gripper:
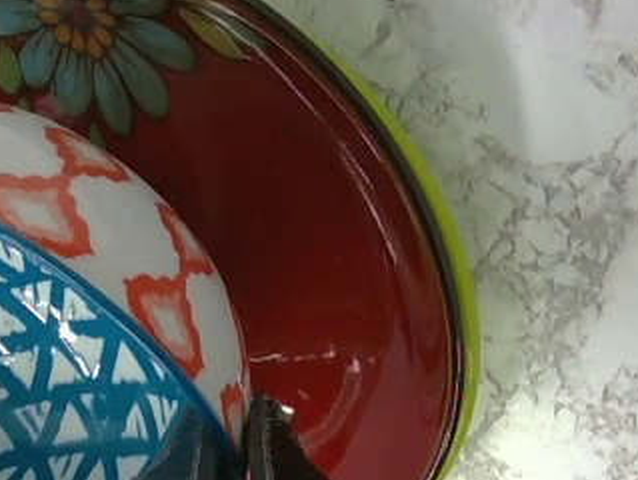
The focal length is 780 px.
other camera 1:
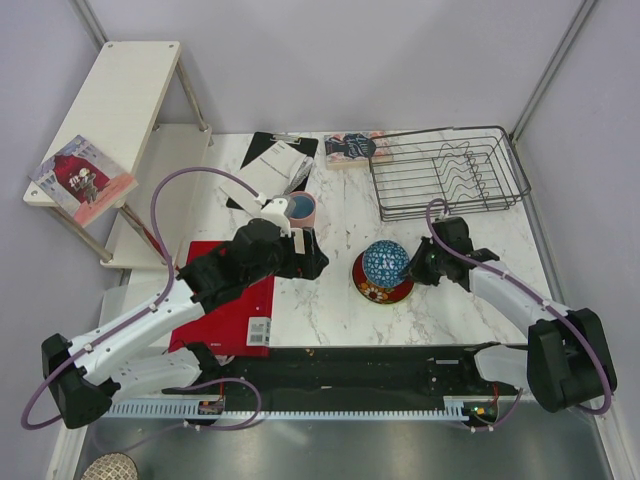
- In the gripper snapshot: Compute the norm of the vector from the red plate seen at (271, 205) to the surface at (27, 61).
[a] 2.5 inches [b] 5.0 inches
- a
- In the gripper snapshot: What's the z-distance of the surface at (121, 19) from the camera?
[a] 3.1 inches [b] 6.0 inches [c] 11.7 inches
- b
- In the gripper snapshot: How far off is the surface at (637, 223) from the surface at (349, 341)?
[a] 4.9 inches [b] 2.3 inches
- b
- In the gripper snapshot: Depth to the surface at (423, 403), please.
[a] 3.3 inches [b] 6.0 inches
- b
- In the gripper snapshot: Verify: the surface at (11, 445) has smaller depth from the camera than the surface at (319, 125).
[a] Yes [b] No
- b
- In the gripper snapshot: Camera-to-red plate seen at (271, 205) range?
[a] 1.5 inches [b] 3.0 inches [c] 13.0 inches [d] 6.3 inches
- d
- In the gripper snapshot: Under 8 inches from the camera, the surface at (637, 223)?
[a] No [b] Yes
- b
